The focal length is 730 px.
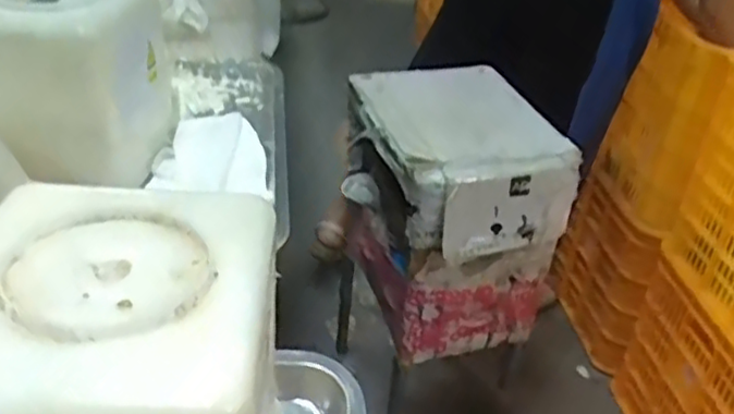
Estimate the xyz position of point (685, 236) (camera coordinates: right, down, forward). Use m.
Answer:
(0.543, 0.051, 1.250)

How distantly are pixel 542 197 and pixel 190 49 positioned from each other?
526 mm

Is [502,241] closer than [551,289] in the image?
Yes

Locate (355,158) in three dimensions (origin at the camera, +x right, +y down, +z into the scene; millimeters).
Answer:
(-21, -87, 1317)

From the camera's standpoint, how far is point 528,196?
1037 mm

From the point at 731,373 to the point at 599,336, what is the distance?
1.398 feet

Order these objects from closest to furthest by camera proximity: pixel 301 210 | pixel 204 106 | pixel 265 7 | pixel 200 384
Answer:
pixel 200 384, pixel 204 106, pixel 265 7, pixel 301 210

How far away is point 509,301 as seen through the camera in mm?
1159

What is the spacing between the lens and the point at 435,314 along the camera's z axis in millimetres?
1124

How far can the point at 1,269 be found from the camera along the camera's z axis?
29.4 cm

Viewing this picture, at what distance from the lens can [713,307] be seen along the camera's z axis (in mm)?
1145

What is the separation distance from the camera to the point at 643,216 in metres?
1.453

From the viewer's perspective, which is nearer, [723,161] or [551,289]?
[723,161]

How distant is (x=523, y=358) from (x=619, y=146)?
1.597ft

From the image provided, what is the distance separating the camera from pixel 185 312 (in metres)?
0.281

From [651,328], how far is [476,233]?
1.702 ft

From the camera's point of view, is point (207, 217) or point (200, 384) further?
point (207, 217)

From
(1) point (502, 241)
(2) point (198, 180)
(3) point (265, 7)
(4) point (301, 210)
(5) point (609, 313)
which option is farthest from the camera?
(4) point (301, 210)

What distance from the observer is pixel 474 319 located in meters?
1.154

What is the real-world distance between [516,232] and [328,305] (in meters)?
0.691

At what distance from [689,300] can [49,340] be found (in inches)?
45.89

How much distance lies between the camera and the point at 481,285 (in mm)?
1117

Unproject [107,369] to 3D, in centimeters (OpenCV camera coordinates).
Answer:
(-9.1, 5.7, 25.5)
